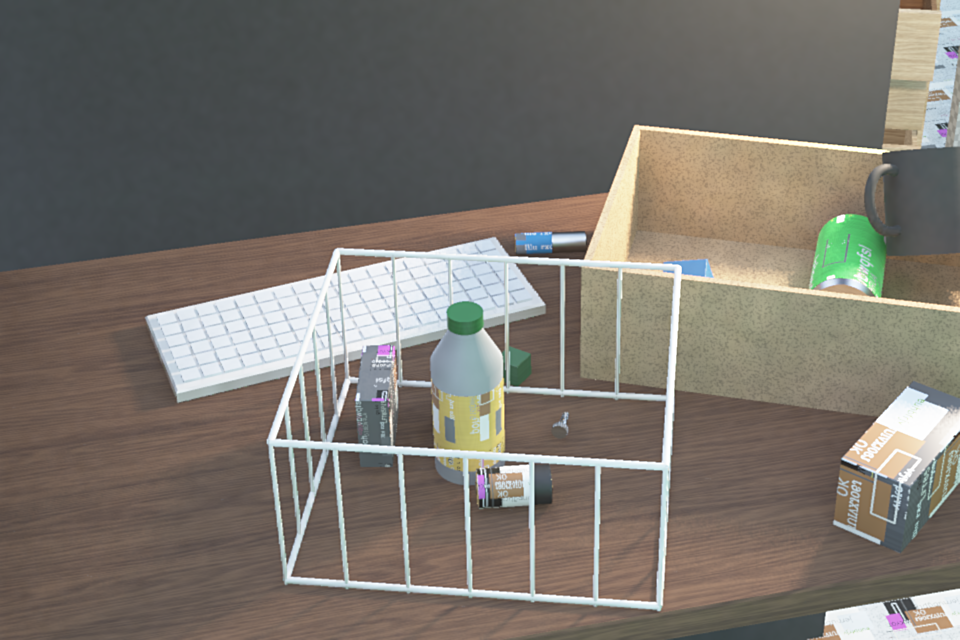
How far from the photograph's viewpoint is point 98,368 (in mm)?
1654

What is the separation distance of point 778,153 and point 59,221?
2.588 feet

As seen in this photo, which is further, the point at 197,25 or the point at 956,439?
the point at 197,25

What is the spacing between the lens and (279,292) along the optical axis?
172.0 centimetres

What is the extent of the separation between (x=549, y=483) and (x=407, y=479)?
0.129 meters

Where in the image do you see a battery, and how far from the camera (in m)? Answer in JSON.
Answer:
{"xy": [512, 486], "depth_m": 1.461}

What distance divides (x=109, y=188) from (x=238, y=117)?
16.3 centimetres

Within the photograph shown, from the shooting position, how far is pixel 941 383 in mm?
1532

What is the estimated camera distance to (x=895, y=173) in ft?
5.409

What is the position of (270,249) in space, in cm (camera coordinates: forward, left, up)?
(181.4, 21.3, 7.2)

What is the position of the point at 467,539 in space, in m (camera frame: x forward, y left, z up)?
(1.360, 0.009, -0.167)

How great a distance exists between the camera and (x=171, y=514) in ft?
4.867

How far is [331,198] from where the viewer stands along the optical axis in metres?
2.022

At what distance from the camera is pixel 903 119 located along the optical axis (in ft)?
9.841

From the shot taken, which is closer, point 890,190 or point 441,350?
point 441,350

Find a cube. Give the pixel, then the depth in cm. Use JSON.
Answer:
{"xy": [517, 366], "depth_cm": 160.2}

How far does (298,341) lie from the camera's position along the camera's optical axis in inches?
65.26

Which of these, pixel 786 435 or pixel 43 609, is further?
pixel 786 435
